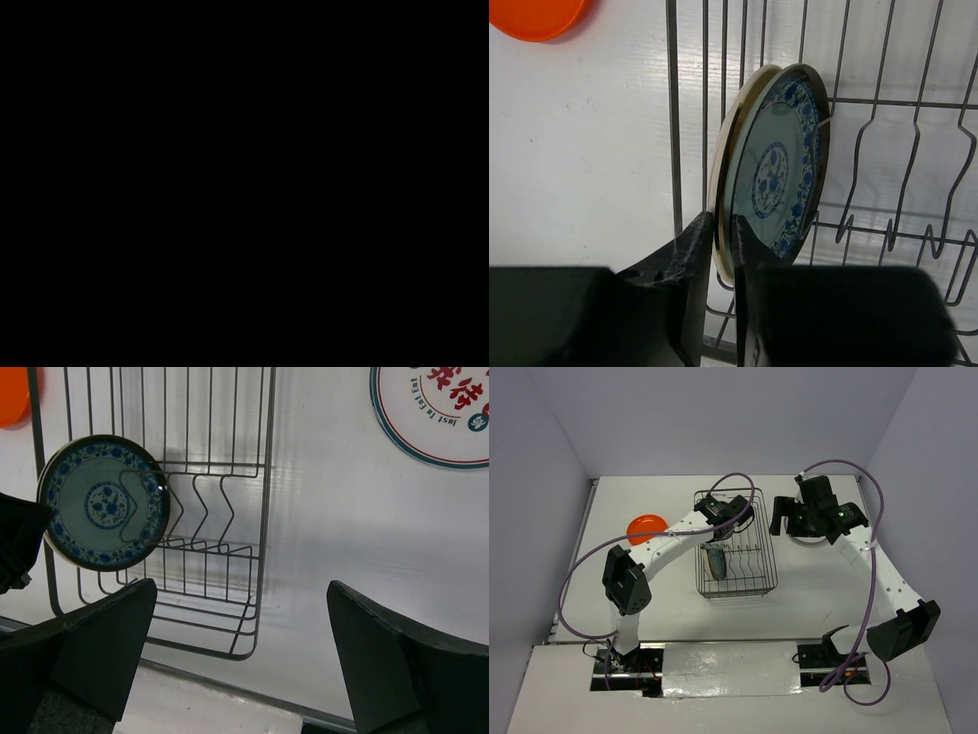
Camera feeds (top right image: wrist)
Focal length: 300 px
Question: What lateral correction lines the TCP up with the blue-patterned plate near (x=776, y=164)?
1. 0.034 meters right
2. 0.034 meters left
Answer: 1. 0.034 meters right

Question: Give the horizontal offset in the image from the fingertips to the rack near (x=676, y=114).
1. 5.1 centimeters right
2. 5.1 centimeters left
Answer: 2. 5.1 centimeters left

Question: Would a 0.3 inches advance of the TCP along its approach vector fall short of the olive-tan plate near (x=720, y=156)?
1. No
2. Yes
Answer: 2. Yes

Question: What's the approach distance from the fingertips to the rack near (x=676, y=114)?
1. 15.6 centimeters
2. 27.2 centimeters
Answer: 1. 15.6 centimeters

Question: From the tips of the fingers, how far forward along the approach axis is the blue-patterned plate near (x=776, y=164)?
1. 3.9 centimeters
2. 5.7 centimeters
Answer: 2. 5.7 centimeters

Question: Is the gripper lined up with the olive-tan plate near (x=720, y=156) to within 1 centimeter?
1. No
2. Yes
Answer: 1. No

